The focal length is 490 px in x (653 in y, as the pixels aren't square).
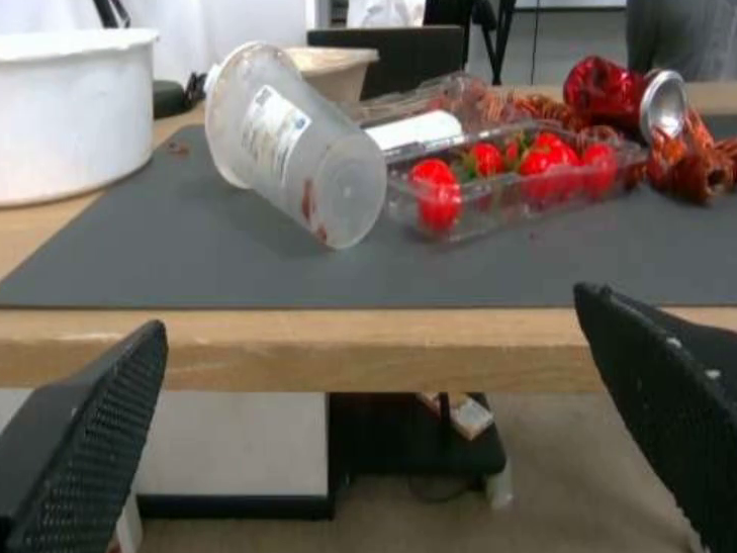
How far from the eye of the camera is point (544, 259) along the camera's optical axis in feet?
0.998

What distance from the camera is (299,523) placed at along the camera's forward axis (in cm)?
111.9

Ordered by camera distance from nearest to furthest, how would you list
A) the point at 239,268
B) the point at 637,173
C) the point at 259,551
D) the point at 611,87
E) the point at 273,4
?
the point at 239,268 < the point at 637,173 < the point at 611,87 < the point at 273,4 < the point at 259,551

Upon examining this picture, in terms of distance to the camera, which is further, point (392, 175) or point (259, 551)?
point (259, 551)

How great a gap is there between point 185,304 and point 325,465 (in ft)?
2.905

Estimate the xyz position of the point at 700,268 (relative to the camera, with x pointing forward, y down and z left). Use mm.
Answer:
(297, -4, -189)

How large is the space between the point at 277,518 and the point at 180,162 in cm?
82.1

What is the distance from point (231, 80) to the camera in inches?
13.79

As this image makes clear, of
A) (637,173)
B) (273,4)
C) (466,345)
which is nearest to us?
(466,345)

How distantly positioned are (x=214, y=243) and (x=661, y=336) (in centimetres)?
27.4

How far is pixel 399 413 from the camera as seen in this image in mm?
1309

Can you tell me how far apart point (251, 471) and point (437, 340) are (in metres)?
0.949

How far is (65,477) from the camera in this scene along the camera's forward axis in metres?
0.072

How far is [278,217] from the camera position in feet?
1.169

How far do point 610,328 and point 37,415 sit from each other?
0.114m

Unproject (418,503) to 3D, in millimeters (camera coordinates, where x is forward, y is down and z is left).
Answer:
(1180, 405, -115)

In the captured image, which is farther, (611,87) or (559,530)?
(559,530)

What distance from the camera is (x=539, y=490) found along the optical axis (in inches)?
48.34

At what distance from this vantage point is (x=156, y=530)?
3.534ft

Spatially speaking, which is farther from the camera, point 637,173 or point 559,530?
point 559,530

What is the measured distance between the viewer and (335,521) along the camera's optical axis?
3.706 feet

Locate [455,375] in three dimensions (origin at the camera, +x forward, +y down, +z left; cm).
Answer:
(23.8, 3.5, -4.0)

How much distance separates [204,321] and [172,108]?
19.90 inches
